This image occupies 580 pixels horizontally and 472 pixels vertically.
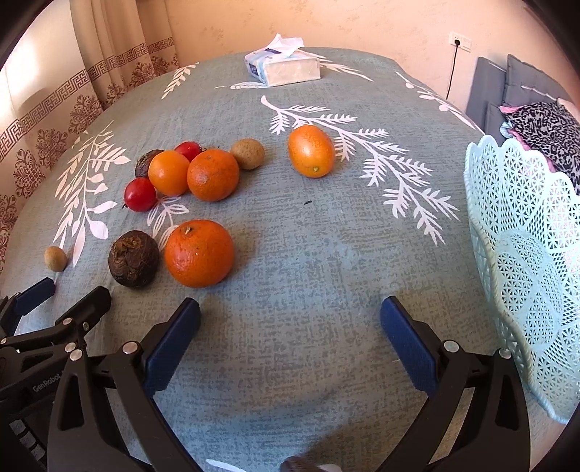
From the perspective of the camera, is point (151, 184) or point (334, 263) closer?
point (334, 263)

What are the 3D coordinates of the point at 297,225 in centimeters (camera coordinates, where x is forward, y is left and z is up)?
(14.3, -0.7, 0.8)

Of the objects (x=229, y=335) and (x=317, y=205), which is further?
(x=317, y=205)

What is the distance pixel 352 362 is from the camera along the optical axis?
9.1 cm

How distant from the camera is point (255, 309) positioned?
0.11m

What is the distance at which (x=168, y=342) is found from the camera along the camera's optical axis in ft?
0.24

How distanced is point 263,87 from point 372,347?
0.35 metres

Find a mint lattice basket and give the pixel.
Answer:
[526,261]

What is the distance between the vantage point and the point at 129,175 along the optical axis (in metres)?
0.20

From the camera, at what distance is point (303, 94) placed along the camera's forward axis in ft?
0.84

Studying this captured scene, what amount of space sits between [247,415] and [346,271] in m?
0.09

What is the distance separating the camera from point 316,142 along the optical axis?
145 mm

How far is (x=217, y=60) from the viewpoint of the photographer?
386mm

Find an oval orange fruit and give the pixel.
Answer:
[311, 151]

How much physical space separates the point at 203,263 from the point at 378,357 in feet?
0.32

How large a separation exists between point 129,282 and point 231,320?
0.239ft

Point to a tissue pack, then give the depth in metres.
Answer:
(283, 65), 0.262 metres

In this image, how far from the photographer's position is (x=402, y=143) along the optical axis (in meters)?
0.19

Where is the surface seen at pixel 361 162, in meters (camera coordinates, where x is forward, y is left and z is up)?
(0.174, -0.062, 0.064)

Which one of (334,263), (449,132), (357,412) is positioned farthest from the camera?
(449,132)
